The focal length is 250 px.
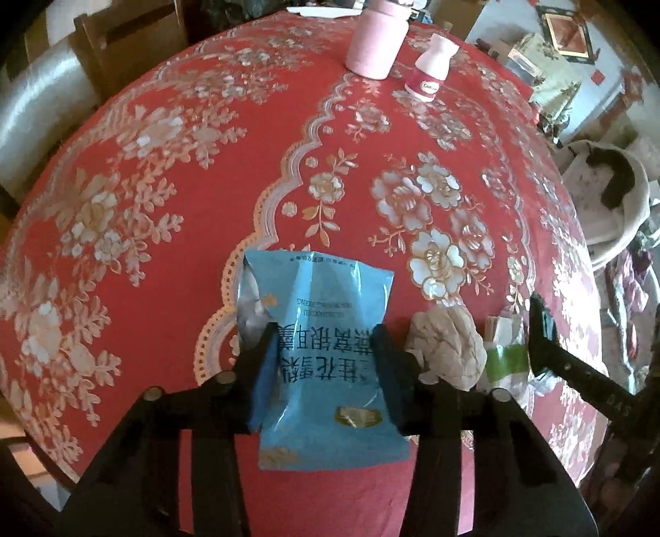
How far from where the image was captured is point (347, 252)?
16.6 centimetres

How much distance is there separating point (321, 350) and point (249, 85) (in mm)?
287

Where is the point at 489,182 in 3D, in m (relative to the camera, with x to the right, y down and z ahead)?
(0.194, -0.104, 0.245)

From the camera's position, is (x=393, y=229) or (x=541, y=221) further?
(x=541, y=221)

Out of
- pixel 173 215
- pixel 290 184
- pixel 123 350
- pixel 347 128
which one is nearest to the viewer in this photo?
pixel 123 350

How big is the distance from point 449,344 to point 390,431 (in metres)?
0.055

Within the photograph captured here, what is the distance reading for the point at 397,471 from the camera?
118mm

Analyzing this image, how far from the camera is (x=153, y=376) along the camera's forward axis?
0.367 feet

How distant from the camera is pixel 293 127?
205 mm

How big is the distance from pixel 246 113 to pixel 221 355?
214 mm

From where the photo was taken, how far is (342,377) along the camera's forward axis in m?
0.107

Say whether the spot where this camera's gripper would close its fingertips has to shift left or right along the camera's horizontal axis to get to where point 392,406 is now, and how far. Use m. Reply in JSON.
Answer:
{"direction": "right", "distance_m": 0.023}

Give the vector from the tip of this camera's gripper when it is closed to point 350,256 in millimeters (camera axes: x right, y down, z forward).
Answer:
(16, -44, 35)

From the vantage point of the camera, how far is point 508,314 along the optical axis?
17.7cm

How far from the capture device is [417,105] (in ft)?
0.913

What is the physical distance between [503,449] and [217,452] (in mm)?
74

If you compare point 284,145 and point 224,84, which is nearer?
point 284,145

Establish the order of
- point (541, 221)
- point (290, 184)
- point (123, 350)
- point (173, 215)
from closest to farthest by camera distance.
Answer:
point (123, 350) → point (173, 215) → point (290, 184) → point (541, 221)

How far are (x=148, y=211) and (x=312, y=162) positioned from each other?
13.3 centimetres

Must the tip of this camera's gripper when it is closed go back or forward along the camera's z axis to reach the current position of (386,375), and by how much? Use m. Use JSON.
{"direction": "back", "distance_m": 0.043}

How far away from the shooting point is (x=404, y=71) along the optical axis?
0.336m

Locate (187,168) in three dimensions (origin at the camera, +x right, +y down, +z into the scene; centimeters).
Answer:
(-11.0, -8.0, 16.7)

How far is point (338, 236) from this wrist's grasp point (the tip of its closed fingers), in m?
0.070

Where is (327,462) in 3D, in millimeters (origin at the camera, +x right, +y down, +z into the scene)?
(1, 83, 87)

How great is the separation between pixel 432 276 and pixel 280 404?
0.441 ft

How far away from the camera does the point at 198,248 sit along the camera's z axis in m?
0.146

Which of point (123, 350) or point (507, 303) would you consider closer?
point (123, 350)
